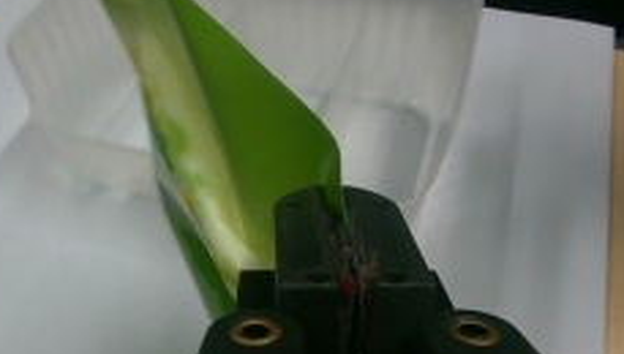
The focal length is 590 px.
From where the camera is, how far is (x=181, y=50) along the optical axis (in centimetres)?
14.3

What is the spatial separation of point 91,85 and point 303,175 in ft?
0.931

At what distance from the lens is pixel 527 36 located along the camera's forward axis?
455 millimetres

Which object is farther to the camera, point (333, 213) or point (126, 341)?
point (126, 341)

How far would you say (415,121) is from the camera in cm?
38.9

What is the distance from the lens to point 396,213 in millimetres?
106

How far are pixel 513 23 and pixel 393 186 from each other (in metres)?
0.194

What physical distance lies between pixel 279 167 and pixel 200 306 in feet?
0.604

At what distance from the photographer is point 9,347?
287 millimetres

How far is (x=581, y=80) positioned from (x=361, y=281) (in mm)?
392

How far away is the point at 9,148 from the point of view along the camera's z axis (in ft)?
1.245

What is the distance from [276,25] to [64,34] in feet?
0.429

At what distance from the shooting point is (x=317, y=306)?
0.260 ft

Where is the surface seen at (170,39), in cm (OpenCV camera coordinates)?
(-3.5, -3.3, 14.4)

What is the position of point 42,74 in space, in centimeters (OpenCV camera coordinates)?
(-15.4, -5.8, 33.3)

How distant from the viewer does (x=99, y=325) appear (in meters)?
0.296

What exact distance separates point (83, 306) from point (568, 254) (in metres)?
0.263

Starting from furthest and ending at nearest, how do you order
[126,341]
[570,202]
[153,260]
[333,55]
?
[333,55]
[570,202]
[153,260]
[126,341]

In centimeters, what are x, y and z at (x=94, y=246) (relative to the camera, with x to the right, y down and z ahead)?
(-12.5, 4.0, 32.9)

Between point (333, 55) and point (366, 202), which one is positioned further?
point (333, 55)

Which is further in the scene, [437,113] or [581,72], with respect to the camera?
[581,72]

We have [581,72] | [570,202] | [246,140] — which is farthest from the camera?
[581,72]

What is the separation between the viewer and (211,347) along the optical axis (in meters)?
0.069
